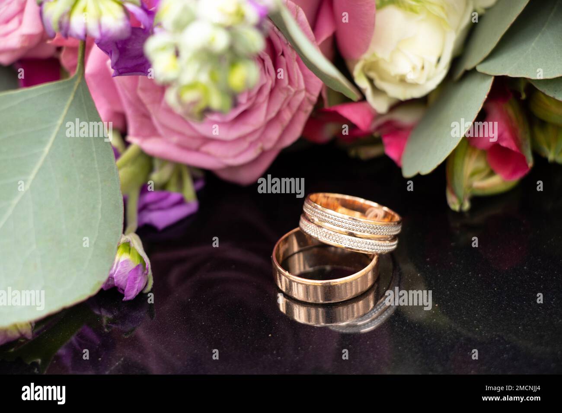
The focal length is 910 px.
**Question:** How far is pixel (329,163) from me, looking through this camera? Report lengths in centimetres.
**Answer:** about 23.9 centimeters

**Question:** How far is the green flower bud at (471,177) from me, looking through this camera? Report lengths in centimetres.
**Answer:** about 20.5 centimeters

**Question:** How far is the large green leaf at (441,122) from me, looking through this camera? Report lengths in centimetres.
**Answer:** about 19.5 centimeters

**Question:** How far is the purple flower at (165,207) from me, looking through this camera? Report lengths in centimetres.
**Answer:** about 21.1 centimeters

**Question:** How far is the gold wedding ring at (315,259) from me, looking through this camera? Report lengths in centimetres.
**Answer:** about 21.3 centimeters

**Question:** How far is pixel (52,138) from me, looking through this camera? Report lengths in centimetres.
**Answer:** about 17.2 centimeters

**Question:** Find the distance between pixel (374,347) and the camera. Report lengths in centimetres.
**Answer:** about 17.6 centimeters

**Question:** What's the depth to pixel (28,161)? Report lengths in centimetres.
**Answer:** about 16.9 centimeters

